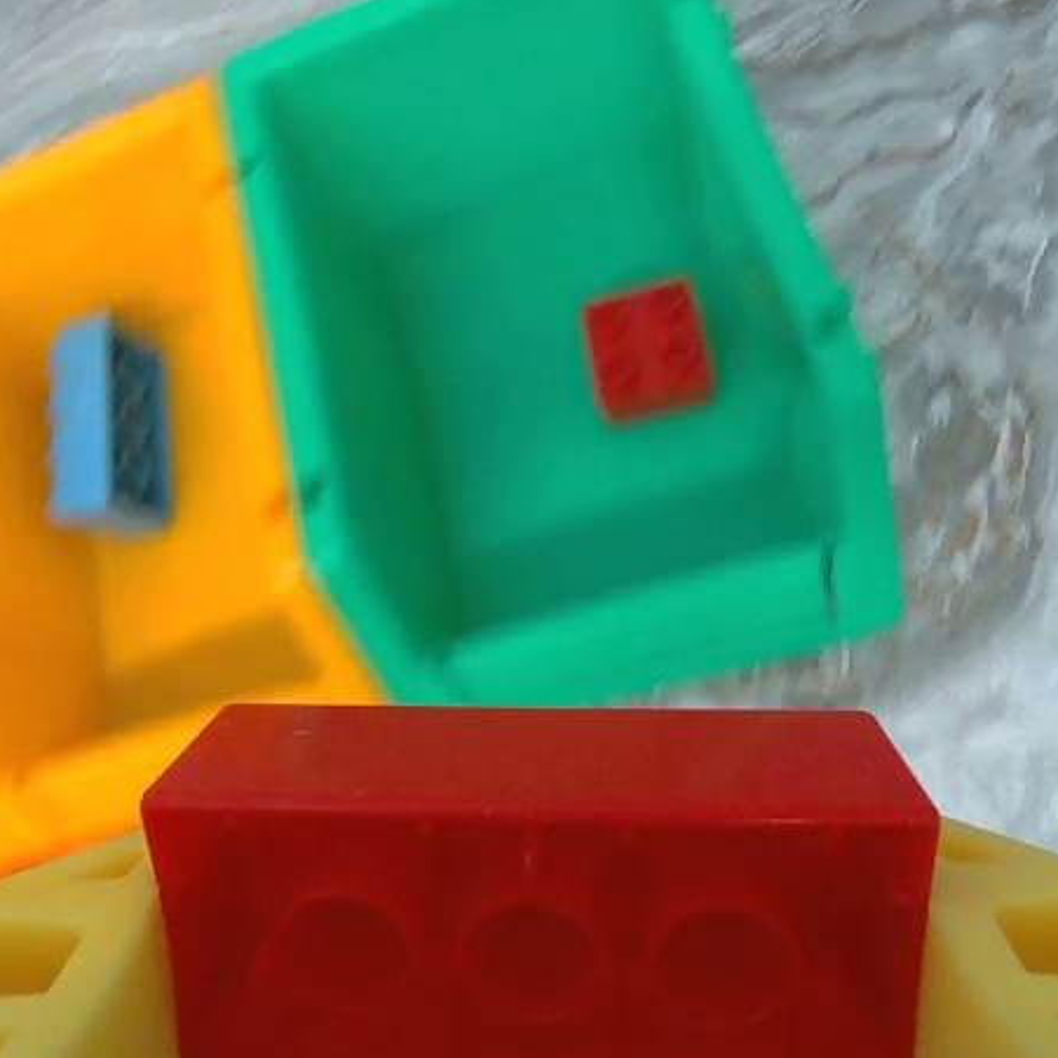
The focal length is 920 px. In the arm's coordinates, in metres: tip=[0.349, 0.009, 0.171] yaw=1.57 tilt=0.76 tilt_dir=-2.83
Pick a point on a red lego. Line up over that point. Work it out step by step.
Red lego: at (432, 894)
Where the gripper would land: (532, 866)
Offset right in the picture ~ 0.003 m
Offset up in the picture ~ 0.001 m
Picture right, in the arm's axes = (cos(yaw), sin(yaw)) = (cos(1.57), sin(1.57)) = (0.001, 1.000)
Picture up, in the arm's axes = (-sin(yaw), cos(yaw)) = (-1.000, 0.001)
Move = offset right * picture right + offset up * picture up = 0.003 * (0.001, 1.000) + 0.001 * (-1.000, 0.001) = (-0.001, 0.003) m
Goal = tip + move = (0.349, 0.009) + (-0.001, 0.003) = (0.348, 0.012) m
Distance to move = sqrt((-0.001)**2 + 0.003**2) = 0.003 m
Lined up before the move (within 0.02 m)? 0.003 < 0.02, so yes
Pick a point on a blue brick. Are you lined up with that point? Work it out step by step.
Blue brick: at (109, 407)
Where the gripper would land: (532, 866)
Offset right in the picture ~ -0.166 m
Offset up in the picture ~ 0.119 m
Picture right, in the arm's axes = (cos(yaw), sin(yaw)) = (cos(1.57), sin(1.57)) = (0.001, 1.000)
Picture up, in the arm's axes = (-sin(yaw), cos(yaw)) = (-1.000, 0.001)
Move = offset right * picture right + offset up * picture up = -0.166 * (0.001, 1.000) + 0.119 * (-1.000, 0.001) = (-0.119, -0.166) m
Goal = tip + move = (0.349, 0.009) + (-0.119, -0.166) = (0.230, -0.157) m
Distance to move = sqrt((-0.119)**2 + (-0.166)**2) = 0.204 m
Lined up (within 0.02 m)? 0.204 >= 0.02, so no
